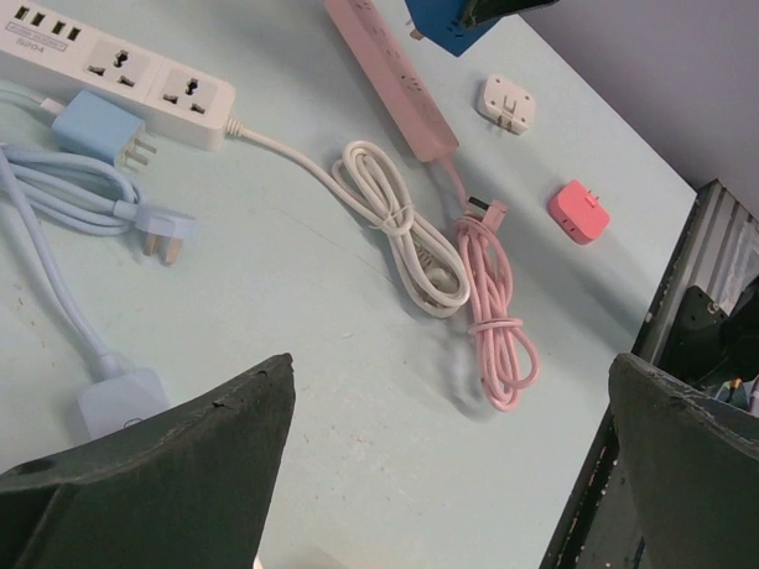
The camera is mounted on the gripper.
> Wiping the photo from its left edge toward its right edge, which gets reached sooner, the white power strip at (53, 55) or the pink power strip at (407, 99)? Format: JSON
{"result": "the white power strip"}
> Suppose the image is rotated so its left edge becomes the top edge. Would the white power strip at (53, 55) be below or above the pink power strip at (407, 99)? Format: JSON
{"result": "above"}
